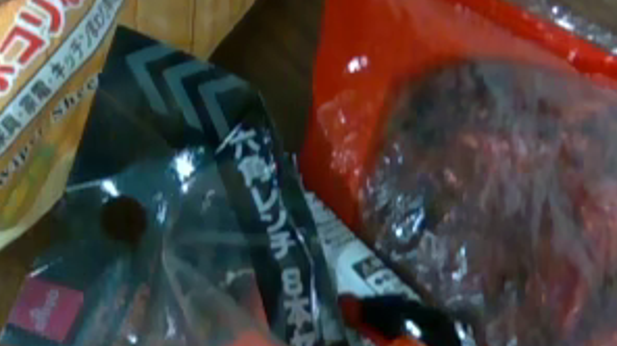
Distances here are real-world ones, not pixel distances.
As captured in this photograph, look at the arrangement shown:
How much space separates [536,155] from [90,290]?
9.7 cm

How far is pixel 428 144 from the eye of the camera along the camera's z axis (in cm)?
13.1

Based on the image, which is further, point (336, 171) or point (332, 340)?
point (336, 171)

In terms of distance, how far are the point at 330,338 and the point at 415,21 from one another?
0.066 meters

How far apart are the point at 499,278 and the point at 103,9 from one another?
0.089 m

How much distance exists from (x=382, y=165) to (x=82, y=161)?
0.194ft

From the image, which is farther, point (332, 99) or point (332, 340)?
point (332, 99)

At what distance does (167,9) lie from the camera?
5.48 inches

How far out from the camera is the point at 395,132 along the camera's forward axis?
13.1 centimetres

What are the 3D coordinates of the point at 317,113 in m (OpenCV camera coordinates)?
(0.002, -0.012, 0.136)

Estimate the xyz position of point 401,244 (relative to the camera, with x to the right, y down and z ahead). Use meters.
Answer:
(0.017, 0.013, 0.125)

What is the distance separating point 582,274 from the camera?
12.9 centimetres

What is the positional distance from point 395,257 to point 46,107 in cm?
6.9

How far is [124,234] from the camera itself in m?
0.142

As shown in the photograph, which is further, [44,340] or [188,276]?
[44,340]

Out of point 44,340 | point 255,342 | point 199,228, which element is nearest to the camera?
point 255,342

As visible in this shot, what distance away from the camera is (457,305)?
0.402 feet

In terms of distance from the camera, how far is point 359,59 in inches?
5.37

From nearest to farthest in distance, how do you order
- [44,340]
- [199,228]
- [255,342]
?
[255,342]
[199,228]
[44,340]

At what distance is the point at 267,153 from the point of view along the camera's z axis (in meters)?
0.126

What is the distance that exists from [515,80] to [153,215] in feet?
0.249

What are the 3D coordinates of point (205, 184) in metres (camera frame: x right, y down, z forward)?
(-0.019, 0.002, 0.125)

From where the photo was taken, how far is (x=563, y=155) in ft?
0.439
